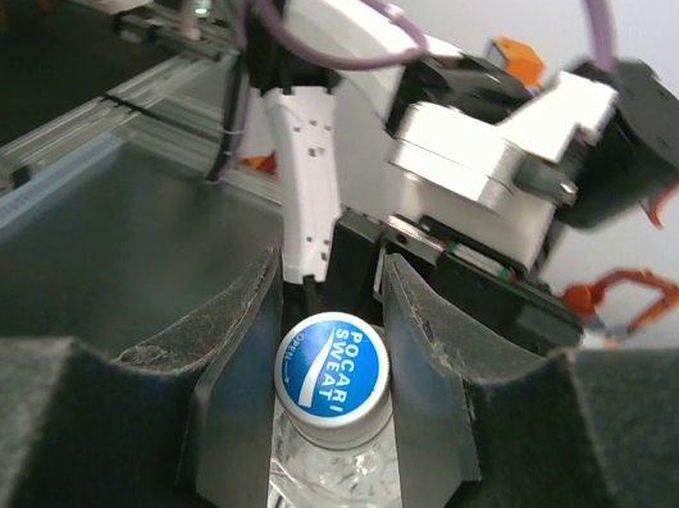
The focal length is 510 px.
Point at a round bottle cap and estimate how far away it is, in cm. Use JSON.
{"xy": [331, 360], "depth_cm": 11.9}
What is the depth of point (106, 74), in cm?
254.0
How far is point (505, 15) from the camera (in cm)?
63.5
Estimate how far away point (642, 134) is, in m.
0.207
